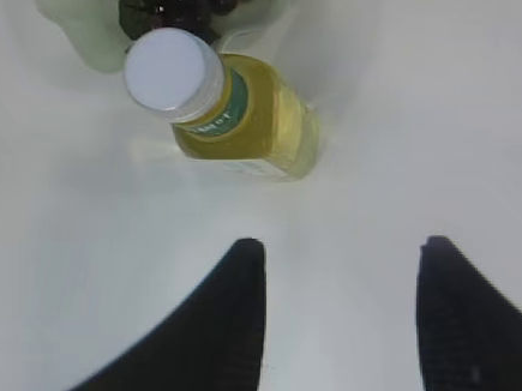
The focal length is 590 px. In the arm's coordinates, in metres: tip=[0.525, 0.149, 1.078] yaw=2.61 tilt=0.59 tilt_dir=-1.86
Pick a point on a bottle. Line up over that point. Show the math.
Bottle: pixel (251, 112)
Going straight down, the gripper lands at: (401, 253)
Error right in the image ≈ -0.073 m
Error up in the image ≈ 0.075 m
Image right, in the arm's axes = (cos(yaw), sin(yaw)) = (cos(2.61), sin(2.61)) = (-0.862, 0.507)
Image up, in the arm's axes = (-sin(yaw), cos(yaw)) = (-0.507, -0.862)
Move = error right × image right + error up × image up = -0.073 × (-0.862, 0.507) + 0.075 × (-0.507, -0.862) = (0.025, -0.102) m
Target = tip + move = (0.525, 0.149) + (0.025, -0.102) = (0.550, 0.047) m
Distance to move = √(0.025² + (-0.102)²) = 0.105 m
Lined up already (within 0.02 m)? 0.105 ≥ 0.02, so no
